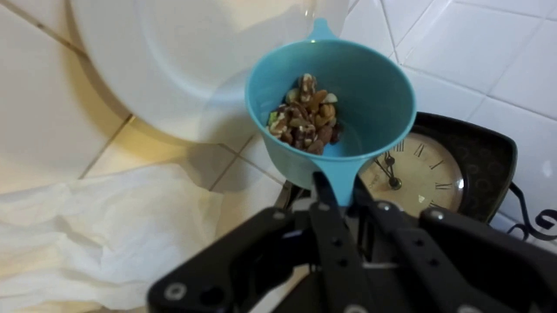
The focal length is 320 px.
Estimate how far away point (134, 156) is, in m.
0.25
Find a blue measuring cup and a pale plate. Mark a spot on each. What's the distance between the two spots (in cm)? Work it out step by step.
Blue measuring cup: at (370, 94), depth ≈ 20.8 cm
Pale plate: at (174, 47), depth ≈ 22.2 cm
Difference in the image plane ≈ 13.6 cm
Depth difference = 22.2 − 20.8 = 1.4 cm
Straight-line distance = √(difference in the image plane² + depth difference²) = √(13.6² + 1.4²) = 13.7 cm
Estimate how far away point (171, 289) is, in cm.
8.4
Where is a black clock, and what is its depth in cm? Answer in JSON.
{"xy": [474, 169], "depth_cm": 30.3}
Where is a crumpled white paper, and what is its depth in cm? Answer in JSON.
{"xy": [113, 234], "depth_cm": 23.8}
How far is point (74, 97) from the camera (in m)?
0.20
